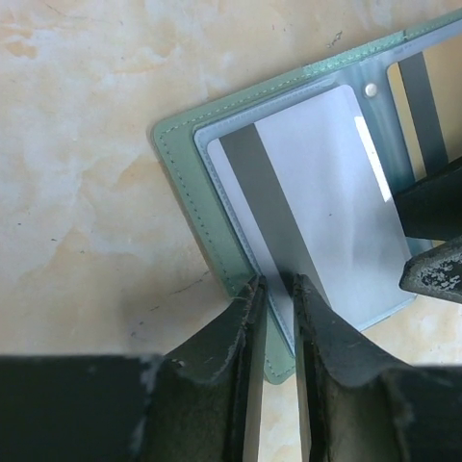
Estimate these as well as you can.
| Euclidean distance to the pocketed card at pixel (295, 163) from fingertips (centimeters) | 4.4 |
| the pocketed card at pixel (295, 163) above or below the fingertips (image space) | above |
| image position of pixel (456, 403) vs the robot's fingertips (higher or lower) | lower |
